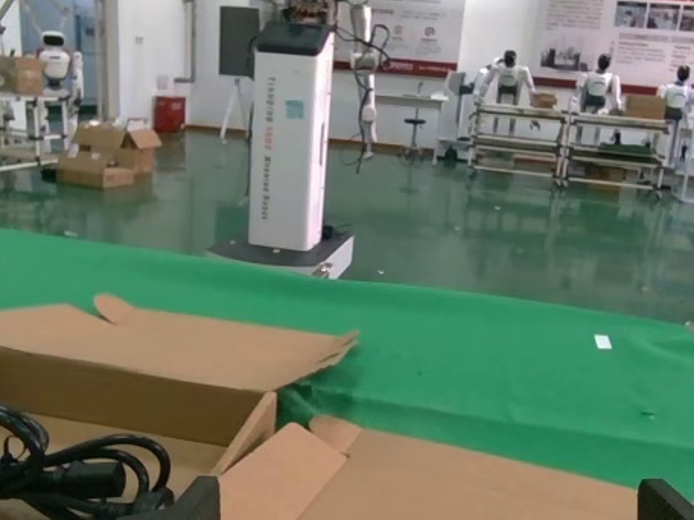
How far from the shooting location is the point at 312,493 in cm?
39.8

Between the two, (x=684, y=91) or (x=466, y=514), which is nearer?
(x=466, y=514)

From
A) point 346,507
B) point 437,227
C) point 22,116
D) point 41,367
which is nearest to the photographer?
point 346,507

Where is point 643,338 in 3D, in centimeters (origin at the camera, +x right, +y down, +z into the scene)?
(35.7, 9.5, 69.9)

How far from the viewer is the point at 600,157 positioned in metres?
5.685

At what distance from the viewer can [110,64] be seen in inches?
250.68

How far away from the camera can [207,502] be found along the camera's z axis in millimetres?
144

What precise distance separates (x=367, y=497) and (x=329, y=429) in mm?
83

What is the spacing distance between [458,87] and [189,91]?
3182 millimetres

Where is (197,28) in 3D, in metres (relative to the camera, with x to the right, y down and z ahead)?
(-1.731, -2.695, 6.940)

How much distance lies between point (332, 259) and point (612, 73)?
4503 mm

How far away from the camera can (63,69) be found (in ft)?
16.174

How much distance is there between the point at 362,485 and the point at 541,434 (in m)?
0.175

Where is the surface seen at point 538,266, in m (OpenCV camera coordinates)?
(1.142, 0.040, 3.504)

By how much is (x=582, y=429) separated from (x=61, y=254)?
72.9 centimetres

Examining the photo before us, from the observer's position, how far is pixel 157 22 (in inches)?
263.84

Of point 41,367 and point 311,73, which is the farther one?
point 311,73

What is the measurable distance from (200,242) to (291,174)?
4.166 ft

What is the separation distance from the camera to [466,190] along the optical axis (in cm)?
529.6

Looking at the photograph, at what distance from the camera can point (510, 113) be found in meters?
5.819

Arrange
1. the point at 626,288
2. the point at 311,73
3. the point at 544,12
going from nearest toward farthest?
the point at 311,73 → the point at 626,288 → the point at 544,12

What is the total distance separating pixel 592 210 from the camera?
4.916 m
